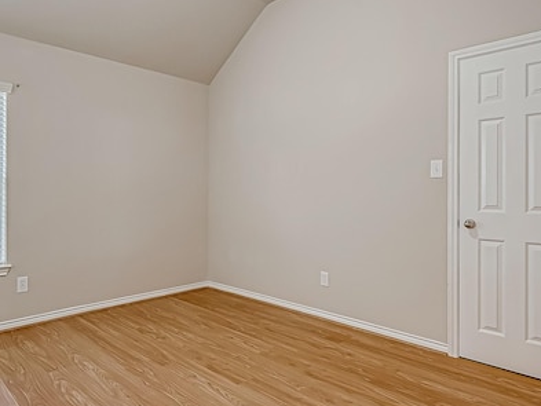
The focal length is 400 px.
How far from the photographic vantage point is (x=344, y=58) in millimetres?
3502

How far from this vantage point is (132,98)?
4.10m

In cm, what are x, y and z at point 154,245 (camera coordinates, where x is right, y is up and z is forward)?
(-129, -47, 436)

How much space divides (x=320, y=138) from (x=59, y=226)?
2532 millimetres

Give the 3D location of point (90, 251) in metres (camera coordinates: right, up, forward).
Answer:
(-1.76, -0.47, 3.81)

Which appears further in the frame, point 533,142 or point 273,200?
point 273,200

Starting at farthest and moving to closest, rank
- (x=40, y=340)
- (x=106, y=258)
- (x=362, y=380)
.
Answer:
(x=106, y=258) → (x=40, y=340) → (x=362, y=380)

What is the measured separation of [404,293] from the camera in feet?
10.6

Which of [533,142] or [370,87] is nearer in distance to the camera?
[533,142]

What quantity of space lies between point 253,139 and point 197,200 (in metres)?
1.06

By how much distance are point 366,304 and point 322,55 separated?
2221 millimetres

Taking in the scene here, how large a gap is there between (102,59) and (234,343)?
2.94 meters

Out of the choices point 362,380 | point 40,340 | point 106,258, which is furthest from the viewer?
point 106,258

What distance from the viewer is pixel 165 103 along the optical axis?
14.4 ft

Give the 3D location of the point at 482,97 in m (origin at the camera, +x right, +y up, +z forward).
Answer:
(1.43, 0.72, 2.81)

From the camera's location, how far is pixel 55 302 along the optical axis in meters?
3.57

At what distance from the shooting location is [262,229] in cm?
427

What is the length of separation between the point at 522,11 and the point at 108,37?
3.28 m

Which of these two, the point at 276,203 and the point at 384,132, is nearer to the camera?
the point at 384,132

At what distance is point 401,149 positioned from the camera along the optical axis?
3198mm

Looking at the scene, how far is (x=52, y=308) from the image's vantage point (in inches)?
140

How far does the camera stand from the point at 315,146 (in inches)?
147

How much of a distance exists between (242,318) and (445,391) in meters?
1.78
